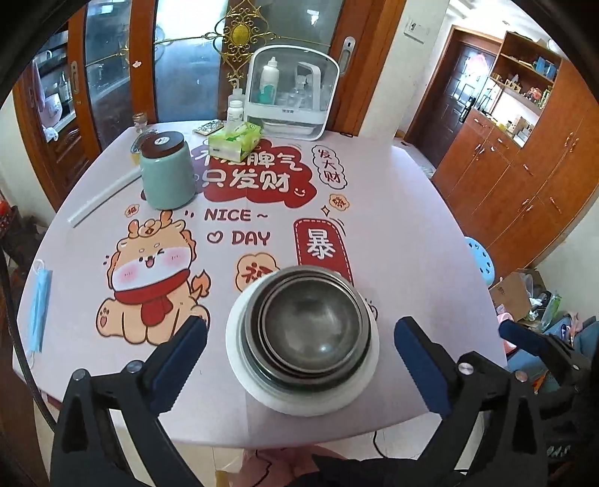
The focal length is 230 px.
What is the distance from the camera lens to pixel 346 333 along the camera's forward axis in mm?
249

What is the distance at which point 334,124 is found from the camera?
758 millimetres

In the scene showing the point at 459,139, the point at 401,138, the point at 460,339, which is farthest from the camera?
the point at 401,138

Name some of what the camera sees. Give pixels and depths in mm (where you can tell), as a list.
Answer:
- white plate [239,359]: 275 mm
- white storage box [292,97]: 565 mm
- green tissue pack [234,142]: 497 mm
- brown lid [163,143]: 328 mm
- blue face mask [37,307]

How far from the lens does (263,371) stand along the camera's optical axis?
0.808 feet

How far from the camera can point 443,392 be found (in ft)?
0.193

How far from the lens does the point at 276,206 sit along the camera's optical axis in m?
0.473

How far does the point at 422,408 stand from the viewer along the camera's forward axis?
279mm

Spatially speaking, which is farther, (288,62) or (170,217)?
(288,62)

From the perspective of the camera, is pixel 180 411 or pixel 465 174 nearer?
pixel 180 411

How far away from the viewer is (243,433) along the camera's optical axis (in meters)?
0.229

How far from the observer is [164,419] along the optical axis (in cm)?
21.3

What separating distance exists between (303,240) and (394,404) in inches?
13.14

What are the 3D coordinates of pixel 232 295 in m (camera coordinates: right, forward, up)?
(-0.102, 0.345, -0.063)

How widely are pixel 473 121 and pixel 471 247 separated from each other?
4.631 feet

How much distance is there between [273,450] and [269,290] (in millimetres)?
230

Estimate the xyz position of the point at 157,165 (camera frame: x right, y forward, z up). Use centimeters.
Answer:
(-24.5, 32.8, 15.5)

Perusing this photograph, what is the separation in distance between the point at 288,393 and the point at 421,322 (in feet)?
0.911
